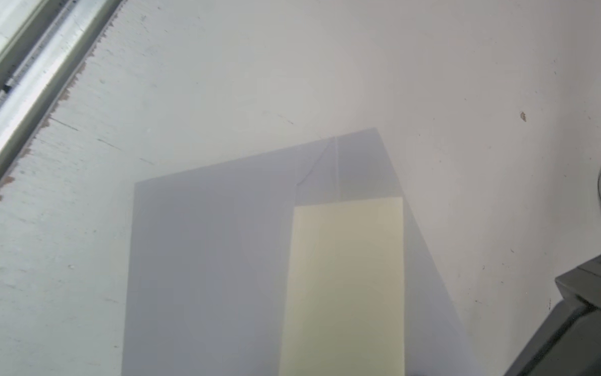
Q1. The point at (94, 200) closer than the point at (374, 75)? (yes/no)
A1. Yes

Q2. Using depth, how far is the point at (51, 273) from the point at (455, 235) in mm? Number only.
A2. 284

Q3. Which one is closer up, the point at (51, 273) or the point at (342, 90)?
A3. point at (51, 273)

